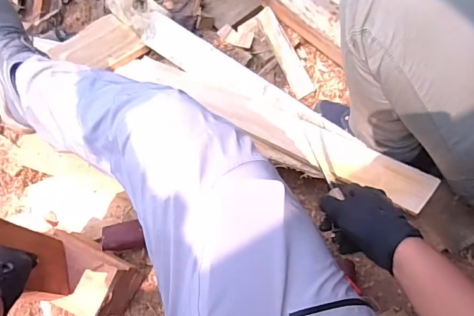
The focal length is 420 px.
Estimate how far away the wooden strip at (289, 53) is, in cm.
99.3
